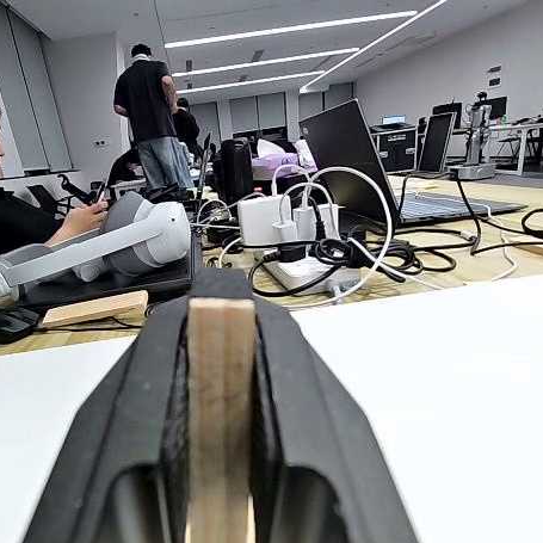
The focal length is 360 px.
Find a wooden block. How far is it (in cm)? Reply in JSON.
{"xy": [133, 303], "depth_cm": 41.2}
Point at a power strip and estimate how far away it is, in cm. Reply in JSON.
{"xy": [294, 275], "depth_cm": 42.4}
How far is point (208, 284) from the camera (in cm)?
8.1
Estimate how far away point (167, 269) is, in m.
0.511
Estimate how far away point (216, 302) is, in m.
0.071
